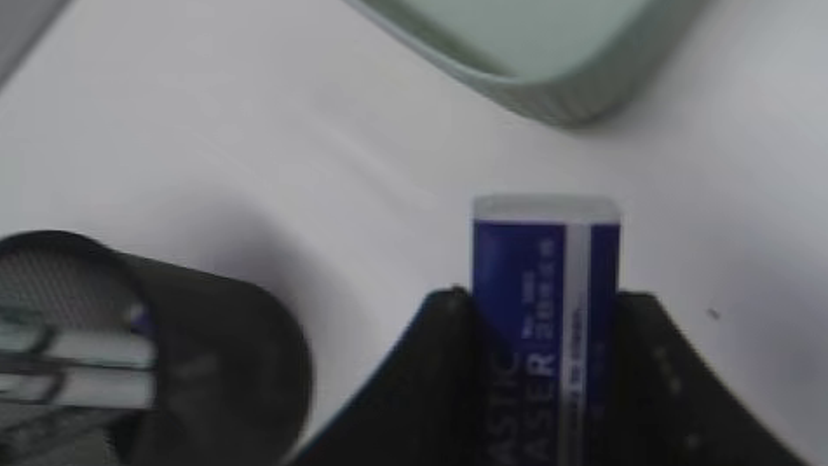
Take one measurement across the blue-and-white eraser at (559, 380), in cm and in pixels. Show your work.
True size ~ 1.6 cm
Edge pixels: (484, 379), (608, 382)
Apparent size = sqrt((608 - 484)**2 + (382 - 379)**2) = 124 px
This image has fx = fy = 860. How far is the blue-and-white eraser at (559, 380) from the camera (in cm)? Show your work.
Distance from the camera = focal length * true size / apparent size = 860 * 1.6 / 124 = 11.1 cm
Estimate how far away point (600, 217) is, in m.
0.11
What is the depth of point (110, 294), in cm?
25.3
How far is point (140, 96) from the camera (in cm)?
36.2
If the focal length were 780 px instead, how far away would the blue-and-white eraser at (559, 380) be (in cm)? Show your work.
Distance from the camera = focal length * true size / apparent size = 780 * 1.6 / 124 = 10.1 cm
